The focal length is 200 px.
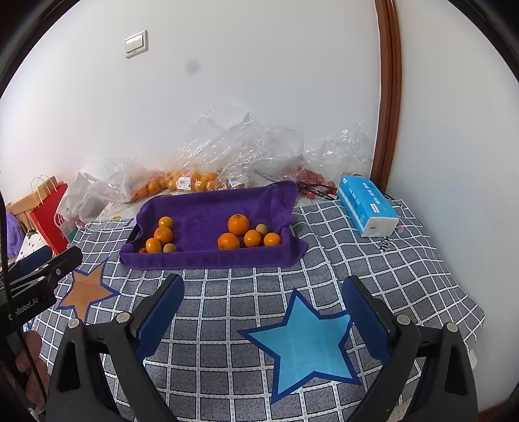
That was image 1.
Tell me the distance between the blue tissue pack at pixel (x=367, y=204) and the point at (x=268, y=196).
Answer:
22.4 centimeters
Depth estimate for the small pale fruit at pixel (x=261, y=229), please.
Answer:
38.5 centimeters
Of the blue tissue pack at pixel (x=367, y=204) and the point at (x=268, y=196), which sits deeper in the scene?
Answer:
the point at (x=268, y=196)
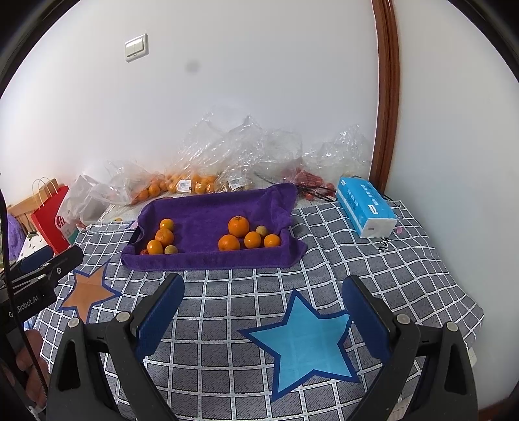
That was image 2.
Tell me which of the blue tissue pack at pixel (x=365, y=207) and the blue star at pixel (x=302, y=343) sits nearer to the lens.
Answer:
the blue star
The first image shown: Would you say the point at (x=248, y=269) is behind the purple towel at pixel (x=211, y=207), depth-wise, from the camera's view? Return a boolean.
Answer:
false
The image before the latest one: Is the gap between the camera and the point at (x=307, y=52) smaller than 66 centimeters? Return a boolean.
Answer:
true
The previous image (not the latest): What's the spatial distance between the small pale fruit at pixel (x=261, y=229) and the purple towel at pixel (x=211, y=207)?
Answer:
16.5 centimeters
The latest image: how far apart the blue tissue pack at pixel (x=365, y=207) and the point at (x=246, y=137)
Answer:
34.0 centimeters
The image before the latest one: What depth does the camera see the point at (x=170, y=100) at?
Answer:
48.2 centimeters
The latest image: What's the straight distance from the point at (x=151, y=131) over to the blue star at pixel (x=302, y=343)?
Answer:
70.0 centimeters
